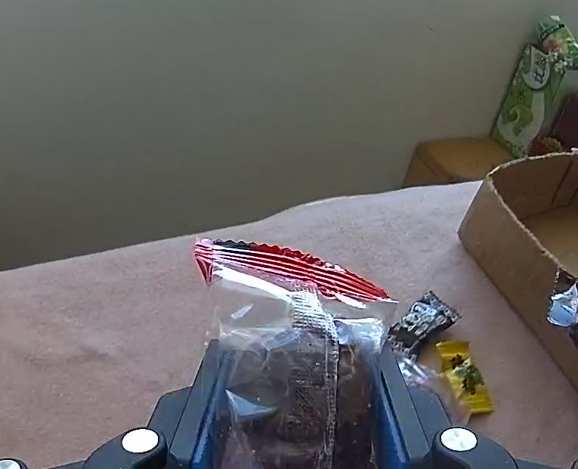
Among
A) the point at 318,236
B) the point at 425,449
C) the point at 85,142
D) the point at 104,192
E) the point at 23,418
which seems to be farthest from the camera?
the point at 104,192

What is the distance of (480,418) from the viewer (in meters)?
0.24

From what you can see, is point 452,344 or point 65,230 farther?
point 65,230

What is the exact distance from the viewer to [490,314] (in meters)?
0.29

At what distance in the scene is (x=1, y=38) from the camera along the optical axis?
0.47 metres

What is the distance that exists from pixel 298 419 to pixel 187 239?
239mm

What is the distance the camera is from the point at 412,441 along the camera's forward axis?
75 millimetres

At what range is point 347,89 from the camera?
75.3cm

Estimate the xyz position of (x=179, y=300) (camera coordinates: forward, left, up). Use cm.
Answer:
(27.6, 6.7, -4.0)

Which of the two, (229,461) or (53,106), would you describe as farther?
(53,106)

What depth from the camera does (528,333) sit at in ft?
0.92

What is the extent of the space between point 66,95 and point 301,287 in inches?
22.93

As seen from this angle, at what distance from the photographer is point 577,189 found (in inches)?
14.81

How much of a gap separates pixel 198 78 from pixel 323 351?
61.1 cm

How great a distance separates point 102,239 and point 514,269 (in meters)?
0.67

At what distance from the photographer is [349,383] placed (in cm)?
9.2

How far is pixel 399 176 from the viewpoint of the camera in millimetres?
963

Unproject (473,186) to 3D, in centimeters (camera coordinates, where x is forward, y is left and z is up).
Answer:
(39.7, -16.7, 4.4)

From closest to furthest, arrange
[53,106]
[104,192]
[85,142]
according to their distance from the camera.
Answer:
[53,106] < [85,142] < [104,192]

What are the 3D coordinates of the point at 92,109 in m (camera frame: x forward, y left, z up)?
(0.591, 0.274, 0.174)

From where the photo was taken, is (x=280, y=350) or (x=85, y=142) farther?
(x=85, y=142)

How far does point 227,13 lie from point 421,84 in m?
0.40

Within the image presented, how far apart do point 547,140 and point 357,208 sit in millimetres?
710
